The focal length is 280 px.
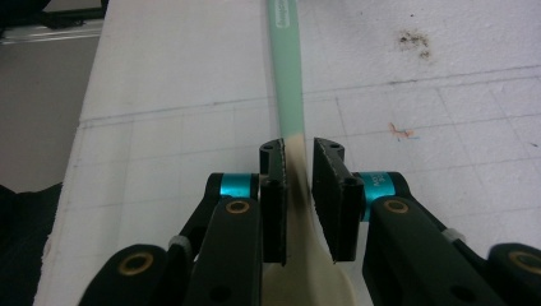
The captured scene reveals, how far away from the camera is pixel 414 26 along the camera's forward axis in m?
0.149

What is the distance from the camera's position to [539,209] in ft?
0.336

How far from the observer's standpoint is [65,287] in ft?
0.324

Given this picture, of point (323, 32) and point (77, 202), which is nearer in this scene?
point (77, 202)

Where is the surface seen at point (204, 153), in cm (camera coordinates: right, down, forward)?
(-2.8, 0.0, 12.0)

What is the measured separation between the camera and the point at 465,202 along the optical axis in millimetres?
105

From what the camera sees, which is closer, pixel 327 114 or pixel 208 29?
pixel 327 114

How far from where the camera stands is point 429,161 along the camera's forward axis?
0.113 meters

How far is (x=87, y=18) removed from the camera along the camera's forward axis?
0.989 metres

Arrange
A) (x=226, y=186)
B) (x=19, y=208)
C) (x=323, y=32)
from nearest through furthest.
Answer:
(x=226, y=186), (x=323, y=32), (x=19, y=208)

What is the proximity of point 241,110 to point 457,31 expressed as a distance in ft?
0.400

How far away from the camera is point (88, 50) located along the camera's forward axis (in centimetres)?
97.3

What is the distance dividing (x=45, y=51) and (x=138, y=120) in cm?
117.7

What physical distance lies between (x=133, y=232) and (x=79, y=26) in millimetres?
1205

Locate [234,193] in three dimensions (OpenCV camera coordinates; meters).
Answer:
(-0.011, 0.012, 0.081)

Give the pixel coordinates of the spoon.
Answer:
(287, 77)

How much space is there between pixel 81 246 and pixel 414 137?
0.141 meters

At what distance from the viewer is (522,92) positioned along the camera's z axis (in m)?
0.126
